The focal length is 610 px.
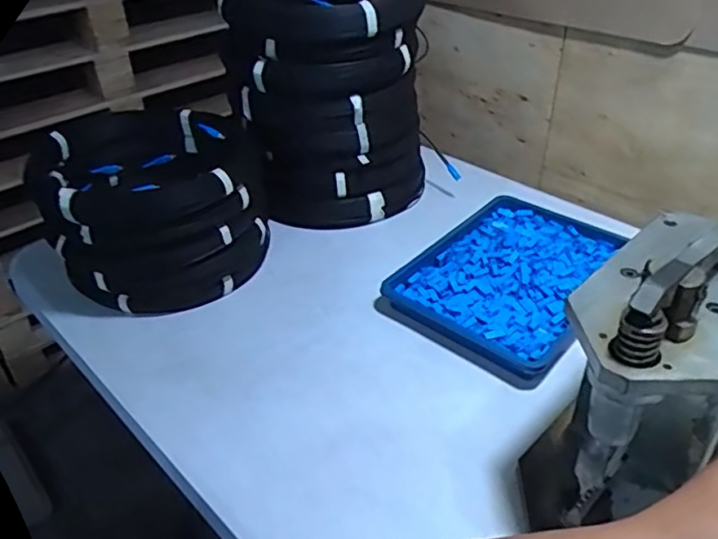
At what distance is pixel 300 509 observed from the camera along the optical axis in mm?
590

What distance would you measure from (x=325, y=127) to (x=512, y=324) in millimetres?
383

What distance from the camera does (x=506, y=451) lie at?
634 millimetres

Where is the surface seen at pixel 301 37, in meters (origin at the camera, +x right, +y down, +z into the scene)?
(-0.076, -0.306, 0.810)

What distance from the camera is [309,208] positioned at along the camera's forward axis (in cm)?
94.9

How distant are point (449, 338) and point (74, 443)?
1163 millimetres

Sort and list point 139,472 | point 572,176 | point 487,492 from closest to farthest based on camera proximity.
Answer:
point 487,492
point 572,176
point 139,472

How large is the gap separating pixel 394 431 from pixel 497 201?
1.497ft

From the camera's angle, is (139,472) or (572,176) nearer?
(572,176)

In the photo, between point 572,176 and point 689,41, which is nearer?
point 689,41

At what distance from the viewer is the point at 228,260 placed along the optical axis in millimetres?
785

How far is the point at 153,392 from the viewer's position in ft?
2.312

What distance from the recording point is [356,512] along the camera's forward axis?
0.593 metres

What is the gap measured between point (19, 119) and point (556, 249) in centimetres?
119.5

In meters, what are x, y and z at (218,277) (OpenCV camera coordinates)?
(-0.180, 0.010, 0.784)

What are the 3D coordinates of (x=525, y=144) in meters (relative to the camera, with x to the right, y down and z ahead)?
(0.323, -0.241, 1.186)

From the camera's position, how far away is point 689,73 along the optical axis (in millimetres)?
911

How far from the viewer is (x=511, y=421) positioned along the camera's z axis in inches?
26.08

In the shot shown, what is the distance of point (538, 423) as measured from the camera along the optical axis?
65.9cm

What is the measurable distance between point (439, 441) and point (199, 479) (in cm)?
24.8

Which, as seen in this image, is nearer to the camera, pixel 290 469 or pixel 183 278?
pixel 290 469

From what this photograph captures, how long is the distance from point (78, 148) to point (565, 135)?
825mm

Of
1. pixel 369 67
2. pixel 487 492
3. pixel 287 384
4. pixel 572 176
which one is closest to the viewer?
pixel 487 492
